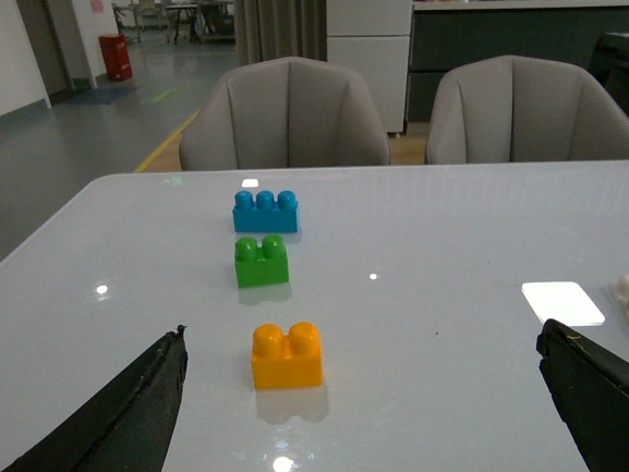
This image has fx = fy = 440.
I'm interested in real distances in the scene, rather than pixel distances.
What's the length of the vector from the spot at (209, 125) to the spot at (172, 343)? about 0.968 m
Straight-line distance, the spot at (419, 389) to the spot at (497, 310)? about 0.153 m
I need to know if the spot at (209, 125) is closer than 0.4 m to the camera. nope
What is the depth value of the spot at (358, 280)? about 0.548 m
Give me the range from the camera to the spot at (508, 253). about 0.591 m
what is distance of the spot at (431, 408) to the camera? about 0.383 m
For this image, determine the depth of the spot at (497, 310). about 0.489 m
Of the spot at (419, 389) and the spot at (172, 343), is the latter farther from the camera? nope
